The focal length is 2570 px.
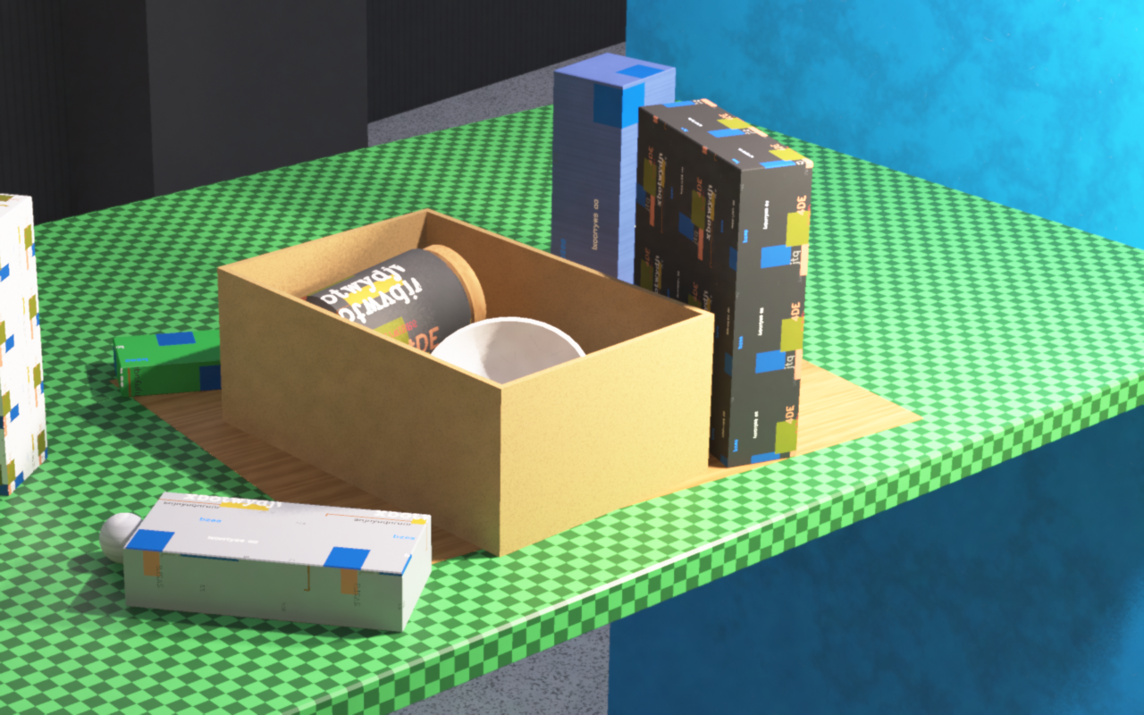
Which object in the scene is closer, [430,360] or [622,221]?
[430,360]

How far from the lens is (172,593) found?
1604mm

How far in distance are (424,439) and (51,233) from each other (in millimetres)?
672

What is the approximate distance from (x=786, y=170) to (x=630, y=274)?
360 millimetres

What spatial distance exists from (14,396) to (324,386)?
211 mm

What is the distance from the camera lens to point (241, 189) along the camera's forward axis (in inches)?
93.81

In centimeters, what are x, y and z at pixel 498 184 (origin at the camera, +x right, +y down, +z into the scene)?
(-6.9, -16.2, 240.9)

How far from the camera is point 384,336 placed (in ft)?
5.65

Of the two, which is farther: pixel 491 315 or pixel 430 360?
pixel 491 315

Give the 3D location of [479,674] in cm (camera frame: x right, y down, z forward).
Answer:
(-5.8, 19.7, 159.6)

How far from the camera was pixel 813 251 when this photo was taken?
7.390ft

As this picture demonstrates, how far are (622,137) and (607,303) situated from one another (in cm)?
24.0

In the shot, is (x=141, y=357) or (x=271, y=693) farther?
(x=141, y=357)

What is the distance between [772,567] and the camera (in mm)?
2744

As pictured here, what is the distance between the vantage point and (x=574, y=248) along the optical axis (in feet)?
6.89

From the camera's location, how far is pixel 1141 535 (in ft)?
7.71

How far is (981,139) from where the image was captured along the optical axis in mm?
2382
